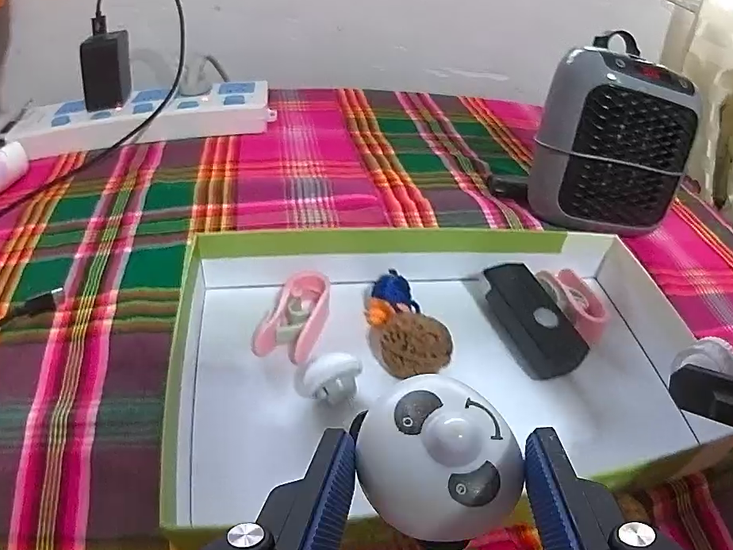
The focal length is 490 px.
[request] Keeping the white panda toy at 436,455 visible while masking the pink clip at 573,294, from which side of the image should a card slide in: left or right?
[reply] Right.
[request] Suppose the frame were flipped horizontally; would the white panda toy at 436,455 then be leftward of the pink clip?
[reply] No.
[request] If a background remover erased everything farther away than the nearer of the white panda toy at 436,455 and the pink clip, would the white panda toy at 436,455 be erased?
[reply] No.
